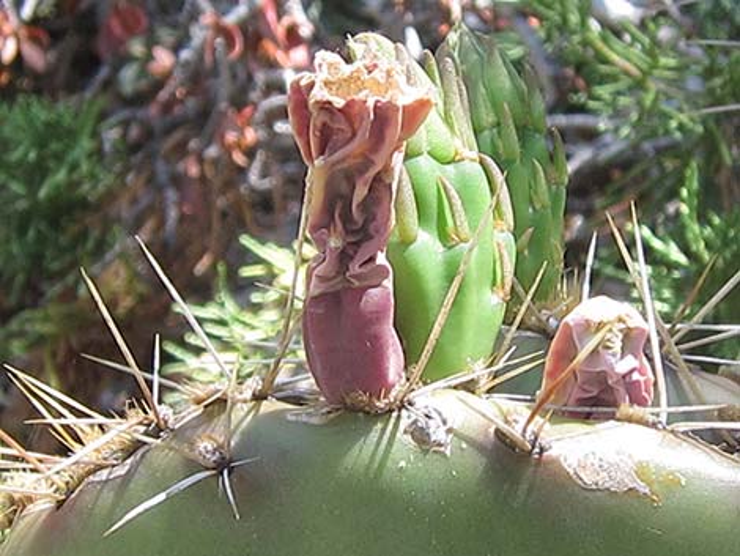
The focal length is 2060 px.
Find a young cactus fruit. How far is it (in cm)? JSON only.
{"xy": [351, 219], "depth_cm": 23.8}
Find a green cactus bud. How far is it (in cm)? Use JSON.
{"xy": [517, 155], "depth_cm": 30.3}
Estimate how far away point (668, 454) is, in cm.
23.6
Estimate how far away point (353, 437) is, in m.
0.239
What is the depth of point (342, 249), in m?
0.240
